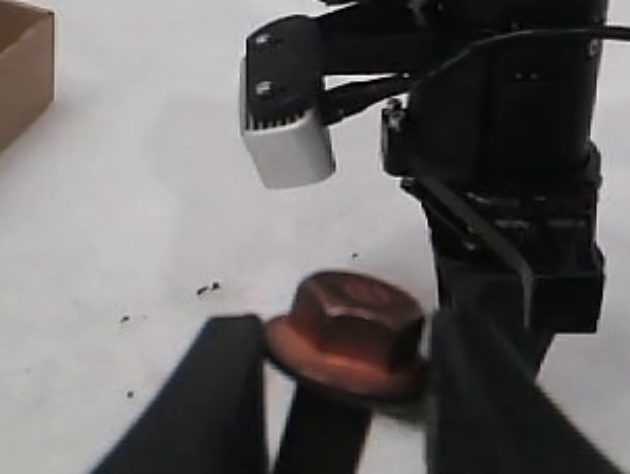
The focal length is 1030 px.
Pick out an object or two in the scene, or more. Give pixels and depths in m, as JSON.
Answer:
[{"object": "bolt", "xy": [351, 324], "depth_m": 0.113}]

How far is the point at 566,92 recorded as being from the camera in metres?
0.287

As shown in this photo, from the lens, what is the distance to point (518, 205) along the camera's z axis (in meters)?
0.298

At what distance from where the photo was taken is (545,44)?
0.281 metres

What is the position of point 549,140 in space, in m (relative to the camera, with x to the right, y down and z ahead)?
(0.068, -0.028, 0.295)

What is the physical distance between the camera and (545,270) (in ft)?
0.948

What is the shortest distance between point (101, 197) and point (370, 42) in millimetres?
202

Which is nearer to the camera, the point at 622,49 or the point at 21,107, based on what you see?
the point at 21,107

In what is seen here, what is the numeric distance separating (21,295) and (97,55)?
0.628ft

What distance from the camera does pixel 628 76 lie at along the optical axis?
0.629 m

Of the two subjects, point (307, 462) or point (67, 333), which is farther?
point (67, 333)

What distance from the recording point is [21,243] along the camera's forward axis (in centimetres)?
43.1

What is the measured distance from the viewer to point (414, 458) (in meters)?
0.374

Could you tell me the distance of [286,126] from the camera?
29.2 centimetres

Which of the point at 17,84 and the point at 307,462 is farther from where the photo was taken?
the point at 17,84

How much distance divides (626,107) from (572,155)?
32.1 centimetres

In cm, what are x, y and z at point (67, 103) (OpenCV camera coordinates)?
(-12.4, -6.7, 51.6)

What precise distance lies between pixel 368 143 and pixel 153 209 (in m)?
0.125
